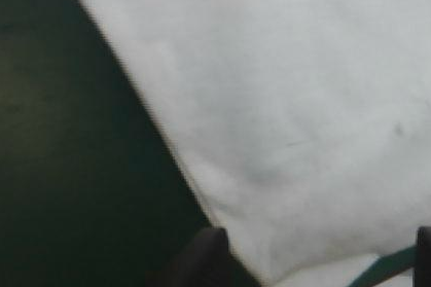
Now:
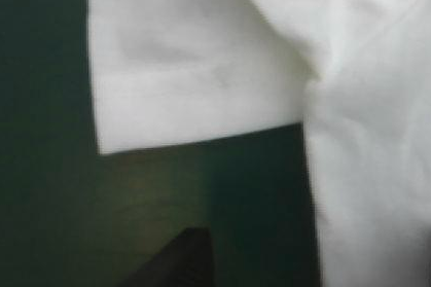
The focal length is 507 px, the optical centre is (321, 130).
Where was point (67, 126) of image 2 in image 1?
out of view
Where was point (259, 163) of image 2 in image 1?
out of view
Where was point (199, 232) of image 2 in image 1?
on the gripper
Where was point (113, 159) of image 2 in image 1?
out of view
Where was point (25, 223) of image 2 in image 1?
out of view
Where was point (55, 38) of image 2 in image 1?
out of view
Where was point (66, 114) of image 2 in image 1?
out of view
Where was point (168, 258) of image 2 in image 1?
on the gripper
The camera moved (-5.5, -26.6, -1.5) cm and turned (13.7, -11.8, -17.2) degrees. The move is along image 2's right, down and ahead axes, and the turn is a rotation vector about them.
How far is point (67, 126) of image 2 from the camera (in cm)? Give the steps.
Match in image 1: out of view, so can't triangulate
Depth ≈ 13.1 cm
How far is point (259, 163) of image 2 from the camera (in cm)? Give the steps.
Match in image 1: out of view, so can't triangulate
Depth ≈ 12.8 cm
